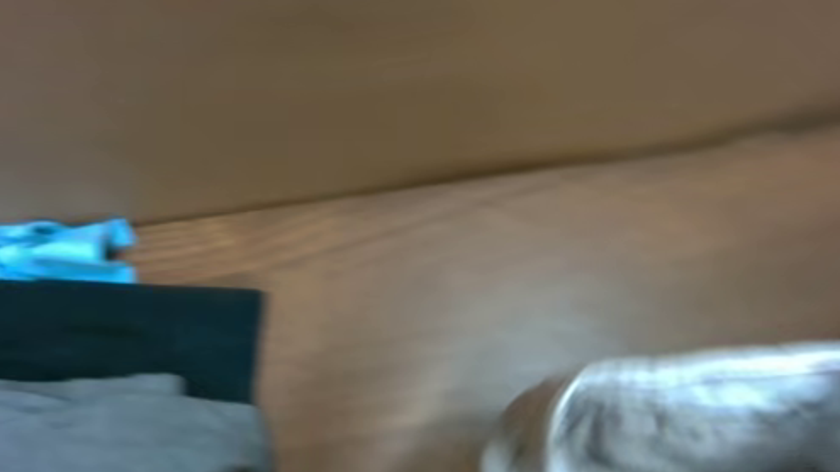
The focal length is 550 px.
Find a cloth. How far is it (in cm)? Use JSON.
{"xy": [34, 250], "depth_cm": 34.1}
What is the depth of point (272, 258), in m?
0.384
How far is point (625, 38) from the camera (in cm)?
28.3
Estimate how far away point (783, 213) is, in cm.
41.1
